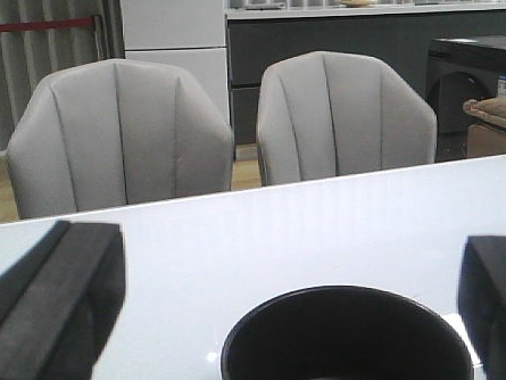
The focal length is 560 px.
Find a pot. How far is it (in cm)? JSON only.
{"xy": [301, 353], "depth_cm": 46.0}
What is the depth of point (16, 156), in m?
1.14
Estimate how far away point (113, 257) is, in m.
0.10
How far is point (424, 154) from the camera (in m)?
1.42
